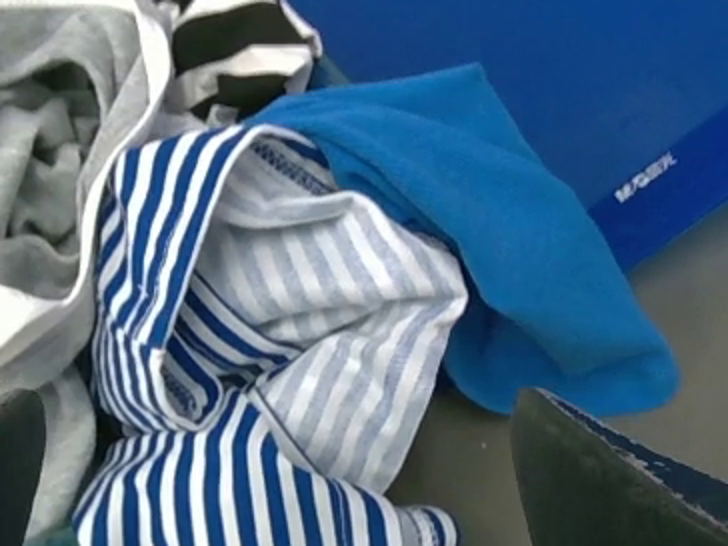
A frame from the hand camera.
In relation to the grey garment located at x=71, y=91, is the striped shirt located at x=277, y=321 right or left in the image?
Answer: right
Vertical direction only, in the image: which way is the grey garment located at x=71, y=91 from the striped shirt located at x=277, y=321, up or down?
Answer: up
